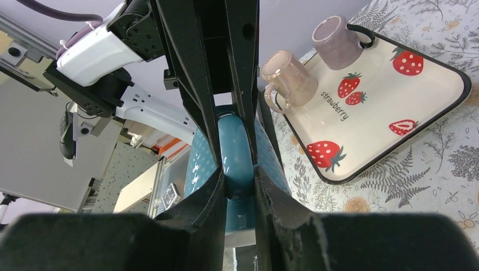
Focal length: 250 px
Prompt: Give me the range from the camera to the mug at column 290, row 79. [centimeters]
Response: 54.5 centimeters

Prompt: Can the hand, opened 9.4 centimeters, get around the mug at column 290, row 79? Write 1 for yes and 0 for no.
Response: 0

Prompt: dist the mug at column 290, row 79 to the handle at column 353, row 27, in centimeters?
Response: 16.5 centimeters

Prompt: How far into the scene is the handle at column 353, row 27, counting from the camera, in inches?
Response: 20.0 inches

